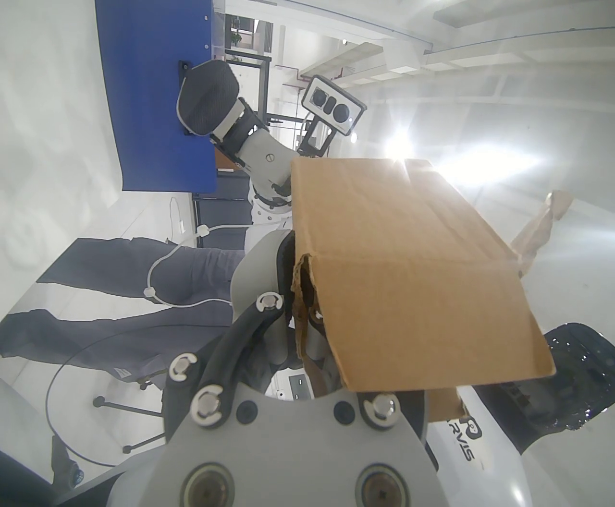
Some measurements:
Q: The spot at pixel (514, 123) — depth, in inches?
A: I'd say 140.3 in.
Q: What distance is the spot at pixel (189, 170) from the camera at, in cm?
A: Depth: 53.5 cm.
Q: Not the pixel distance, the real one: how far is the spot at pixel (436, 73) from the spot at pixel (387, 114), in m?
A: Looks like 1.402 m.
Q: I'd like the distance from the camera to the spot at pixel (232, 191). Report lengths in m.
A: The camera is 4.319 m from the spot at pixel (232, 191).
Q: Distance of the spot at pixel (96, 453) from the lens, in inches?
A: Around 45.8 in.
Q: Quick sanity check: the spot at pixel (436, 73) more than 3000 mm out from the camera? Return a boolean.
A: True
